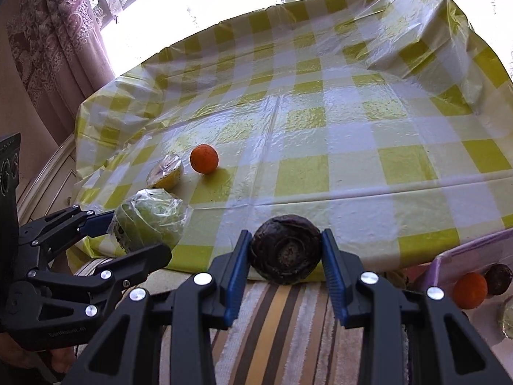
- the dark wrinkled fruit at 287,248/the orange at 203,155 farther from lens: orange
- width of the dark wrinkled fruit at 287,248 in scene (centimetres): 3.6
